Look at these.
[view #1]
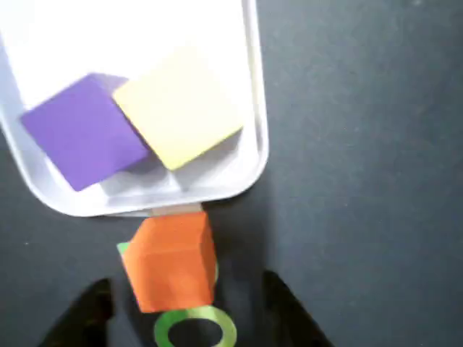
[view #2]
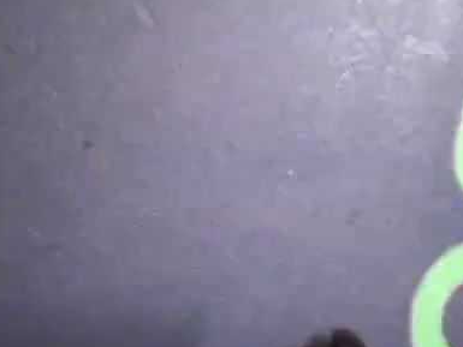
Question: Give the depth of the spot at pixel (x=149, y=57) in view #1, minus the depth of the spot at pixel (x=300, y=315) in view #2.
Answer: 5.5 centimeters

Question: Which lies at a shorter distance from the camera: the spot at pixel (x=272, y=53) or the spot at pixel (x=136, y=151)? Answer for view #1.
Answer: the spot at pixel (x=136, y=151)

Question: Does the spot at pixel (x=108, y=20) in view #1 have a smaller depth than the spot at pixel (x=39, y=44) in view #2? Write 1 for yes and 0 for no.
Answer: 0

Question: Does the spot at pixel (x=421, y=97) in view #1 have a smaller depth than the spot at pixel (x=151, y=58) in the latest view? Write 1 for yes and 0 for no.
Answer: 0

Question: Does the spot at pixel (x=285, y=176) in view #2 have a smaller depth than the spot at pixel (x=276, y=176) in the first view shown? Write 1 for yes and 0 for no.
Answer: 1

